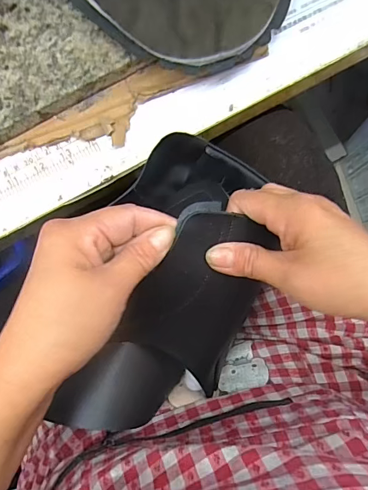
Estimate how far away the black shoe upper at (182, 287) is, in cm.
30.3
